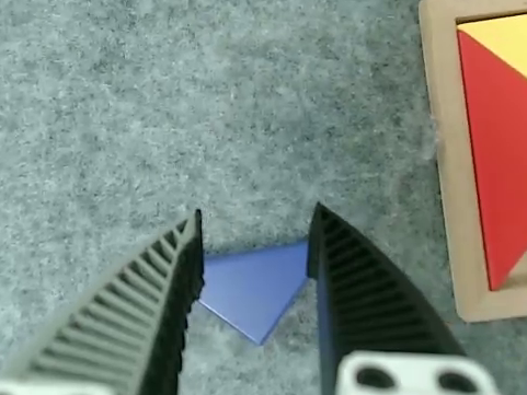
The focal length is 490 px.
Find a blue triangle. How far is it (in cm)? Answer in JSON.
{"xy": [252, 286], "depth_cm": 18.6}
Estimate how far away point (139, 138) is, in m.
0.196
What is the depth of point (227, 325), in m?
0.193
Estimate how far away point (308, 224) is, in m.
0.194
